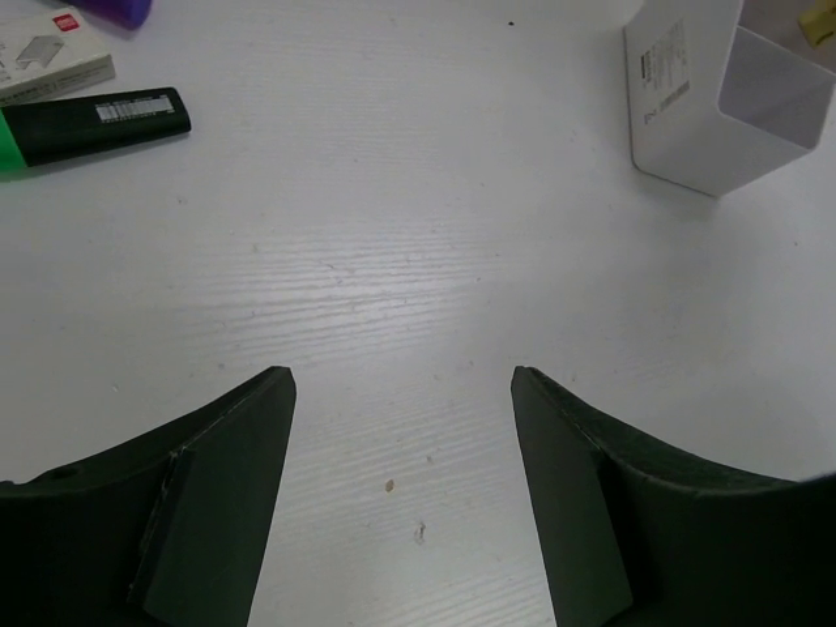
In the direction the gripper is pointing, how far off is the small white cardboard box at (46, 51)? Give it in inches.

6.2 in or so.

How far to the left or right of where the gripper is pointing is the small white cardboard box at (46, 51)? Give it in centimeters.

My estimate is 16.3 cm to the left.

